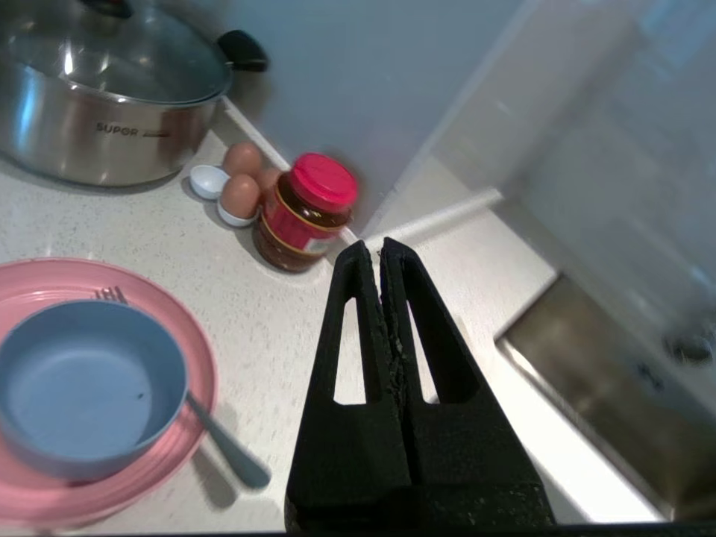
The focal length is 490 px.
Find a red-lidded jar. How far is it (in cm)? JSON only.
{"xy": [307, 206], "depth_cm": 48.3}
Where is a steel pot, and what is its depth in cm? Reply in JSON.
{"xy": [42, 83], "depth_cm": 38.7}
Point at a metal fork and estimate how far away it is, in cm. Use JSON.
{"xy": [227, 444], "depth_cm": 35.1}
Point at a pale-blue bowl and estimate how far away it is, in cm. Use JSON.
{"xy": [89, 366], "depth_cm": 34.3}
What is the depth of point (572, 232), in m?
1.030
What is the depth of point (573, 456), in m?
0.545
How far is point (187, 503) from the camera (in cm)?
33.8
